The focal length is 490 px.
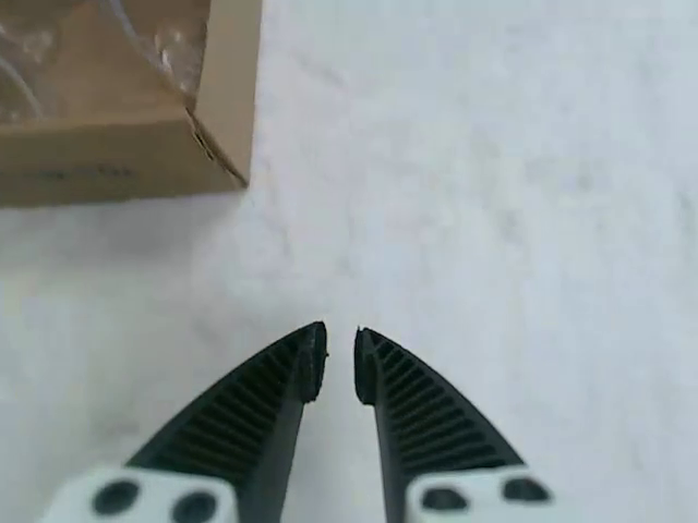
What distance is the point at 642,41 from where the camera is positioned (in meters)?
0.213

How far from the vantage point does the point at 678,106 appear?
8.00 inches

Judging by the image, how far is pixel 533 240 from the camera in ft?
0.636

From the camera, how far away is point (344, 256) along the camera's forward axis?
199 millimetres

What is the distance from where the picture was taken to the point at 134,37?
8.60 inches

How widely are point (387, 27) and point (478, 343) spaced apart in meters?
0.150

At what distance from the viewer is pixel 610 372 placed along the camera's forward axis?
0.177 metres

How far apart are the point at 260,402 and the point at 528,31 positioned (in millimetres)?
203

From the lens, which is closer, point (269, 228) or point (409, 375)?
point (409, 375)

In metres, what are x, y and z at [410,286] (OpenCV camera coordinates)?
(0.020, 0.009, 0.193)

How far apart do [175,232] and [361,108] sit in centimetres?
9.7

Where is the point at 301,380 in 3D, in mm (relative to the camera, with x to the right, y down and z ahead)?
(-14, 28, 117)

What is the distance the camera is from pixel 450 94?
216 mm

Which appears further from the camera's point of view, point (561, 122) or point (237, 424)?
point (561, 122)

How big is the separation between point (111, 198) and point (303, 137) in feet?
0.282

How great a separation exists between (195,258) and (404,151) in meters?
0.099

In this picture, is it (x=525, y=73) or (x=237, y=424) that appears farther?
(x=525, y=73)

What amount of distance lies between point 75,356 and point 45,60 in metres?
0.137

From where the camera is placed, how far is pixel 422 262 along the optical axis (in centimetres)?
19.6

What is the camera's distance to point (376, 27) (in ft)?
0.756

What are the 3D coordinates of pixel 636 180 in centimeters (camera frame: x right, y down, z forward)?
(10.9, -3.2, 19.6)
